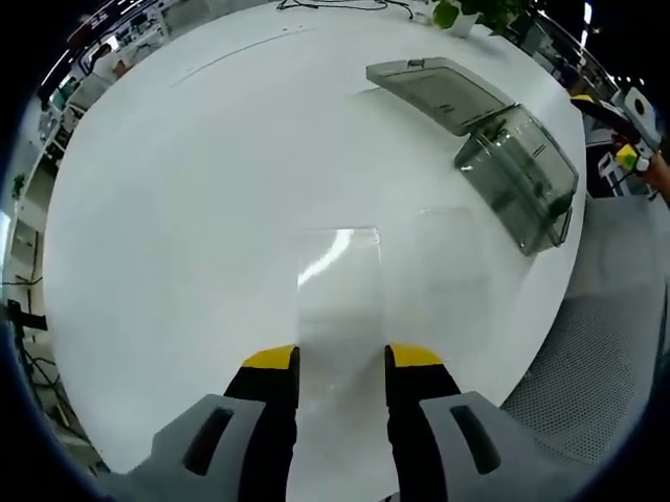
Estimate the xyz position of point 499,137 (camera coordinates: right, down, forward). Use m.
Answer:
(0.193, -0.135, 0.187)

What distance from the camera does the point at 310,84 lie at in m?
0.190

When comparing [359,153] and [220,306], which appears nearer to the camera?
[220,306]

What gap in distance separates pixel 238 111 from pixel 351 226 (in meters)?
0.170

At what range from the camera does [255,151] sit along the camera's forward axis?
160mm

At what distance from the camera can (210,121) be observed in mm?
170

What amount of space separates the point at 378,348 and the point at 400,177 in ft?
0.406

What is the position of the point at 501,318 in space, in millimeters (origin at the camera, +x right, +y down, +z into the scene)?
(128, 54, 132)

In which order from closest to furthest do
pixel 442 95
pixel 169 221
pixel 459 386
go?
pixel 459 386 → pixel 169 221 → pixel 442 95

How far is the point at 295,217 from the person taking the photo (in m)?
0.145

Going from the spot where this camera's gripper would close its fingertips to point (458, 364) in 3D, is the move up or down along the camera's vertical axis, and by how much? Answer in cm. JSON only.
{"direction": "down", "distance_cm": 2.2}

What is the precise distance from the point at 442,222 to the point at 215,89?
0.297 meters

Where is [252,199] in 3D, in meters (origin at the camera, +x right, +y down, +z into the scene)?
(-0.062, -0.036, 0.147)

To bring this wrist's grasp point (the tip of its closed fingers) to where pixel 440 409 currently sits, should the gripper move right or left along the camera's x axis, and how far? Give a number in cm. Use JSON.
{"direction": "right", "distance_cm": 2.7}

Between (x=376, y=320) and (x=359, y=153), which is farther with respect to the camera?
(x=359, y=153)

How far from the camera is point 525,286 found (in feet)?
0.460

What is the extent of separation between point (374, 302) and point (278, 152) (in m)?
0.134

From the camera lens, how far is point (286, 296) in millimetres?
130

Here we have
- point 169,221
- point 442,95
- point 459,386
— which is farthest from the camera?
point 442,95

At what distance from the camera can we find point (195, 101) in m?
0.182

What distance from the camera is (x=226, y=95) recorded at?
184 millimetres

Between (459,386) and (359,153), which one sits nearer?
(459,386)

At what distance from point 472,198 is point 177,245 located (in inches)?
9.44

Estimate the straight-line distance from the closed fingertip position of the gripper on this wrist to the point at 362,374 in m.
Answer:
0.022

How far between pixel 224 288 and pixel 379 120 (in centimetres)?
18.8

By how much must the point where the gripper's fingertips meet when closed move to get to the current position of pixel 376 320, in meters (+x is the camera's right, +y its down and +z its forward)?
(0.019, -0.015, 0.014)

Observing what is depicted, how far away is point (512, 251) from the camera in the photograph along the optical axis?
0.486 ft
